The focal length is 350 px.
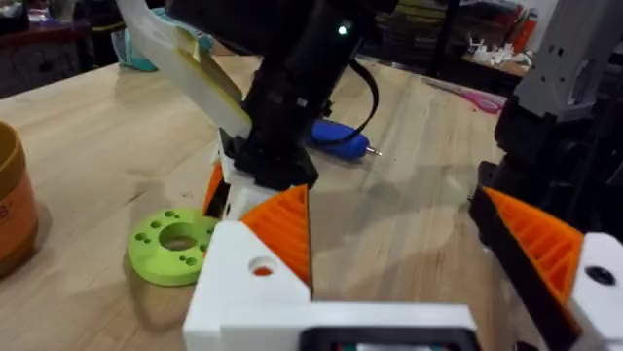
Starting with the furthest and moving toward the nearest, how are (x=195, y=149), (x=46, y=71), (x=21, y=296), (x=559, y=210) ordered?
(x=46, y=71) > (x=195, y=149) > (x=559, y=210) > (x=21, y=296)

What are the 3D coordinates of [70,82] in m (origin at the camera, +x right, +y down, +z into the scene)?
(-0.413, -0.167, 0.614)

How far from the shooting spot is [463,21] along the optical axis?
202.8 cm

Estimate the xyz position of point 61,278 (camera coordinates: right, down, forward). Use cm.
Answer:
(-21.6, 8.6, 30.9)

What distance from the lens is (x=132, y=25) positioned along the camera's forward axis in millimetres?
218

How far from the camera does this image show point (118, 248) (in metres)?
0.344

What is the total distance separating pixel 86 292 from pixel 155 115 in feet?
1.084

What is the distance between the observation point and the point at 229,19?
9.25 inches

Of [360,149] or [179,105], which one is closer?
[360,149]

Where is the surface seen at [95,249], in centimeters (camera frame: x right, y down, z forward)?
(-20.4, 6.7, 33.9)

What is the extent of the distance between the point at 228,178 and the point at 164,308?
0.130 meters

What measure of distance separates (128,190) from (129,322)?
0.174 metres

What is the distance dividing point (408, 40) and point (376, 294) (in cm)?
197.2

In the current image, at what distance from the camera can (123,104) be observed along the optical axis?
1.892 ft

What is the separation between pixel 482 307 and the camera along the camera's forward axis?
1.138ft

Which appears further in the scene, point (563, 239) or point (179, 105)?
point (179, 105)

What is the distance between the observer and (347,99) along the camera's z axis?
28.47 inches

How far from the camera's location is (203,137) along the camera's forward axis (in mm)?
529

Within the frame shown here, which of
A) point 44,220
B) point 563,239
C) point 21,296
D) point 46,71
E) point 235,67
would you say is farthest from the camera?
point 46,71

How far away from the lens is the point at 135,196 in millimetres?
406

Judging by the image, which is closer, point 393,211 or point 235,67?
point 393,211

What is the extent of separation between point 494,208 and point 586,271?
5.1 cm

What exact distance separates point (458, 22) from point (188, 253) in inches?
86.17
